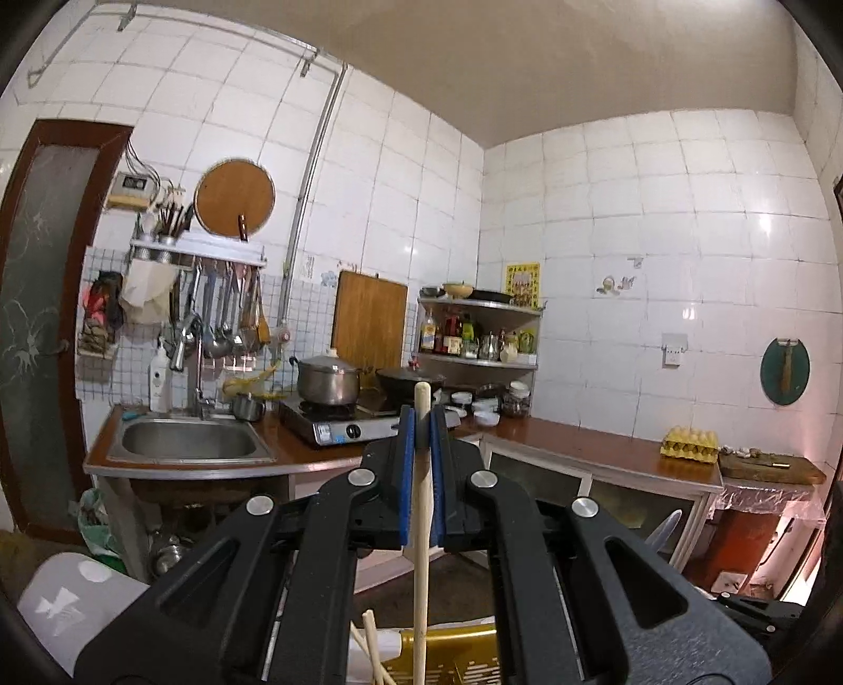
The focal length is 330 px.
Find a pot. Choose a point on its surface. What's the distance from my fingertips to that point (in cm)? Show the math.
Where the fingertips would meet: at (420, 420), depth ≈ 13.1 cm
Pot: at (329, 381), depth ≈ 112.6 cm
Ahead = object depth - fingertip depth = 112.6 - 13.1 = 99.5 cm
Right of the fingertips ≈ -32.8 cm
Down from the fingertips ≈ 13.0 cm
Distance = √(ahead² + right² + down²) = √(99.5² + (-32.8)² + 13.0²) = 105.6 cm
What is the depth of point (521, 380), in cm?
195.9
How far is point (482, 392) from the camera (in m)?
2.011
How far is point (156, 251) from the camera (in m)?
0.882
